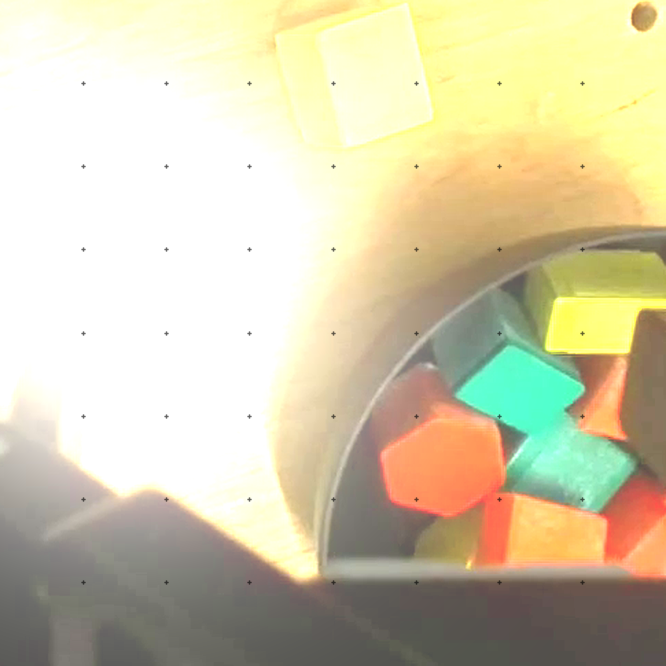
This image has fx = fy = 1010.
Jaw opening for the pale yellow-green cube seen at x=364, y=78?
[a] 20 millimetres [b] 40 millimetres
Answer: [b]
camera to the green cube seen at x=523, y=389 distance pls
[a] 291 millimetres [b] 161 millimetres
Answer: [a]
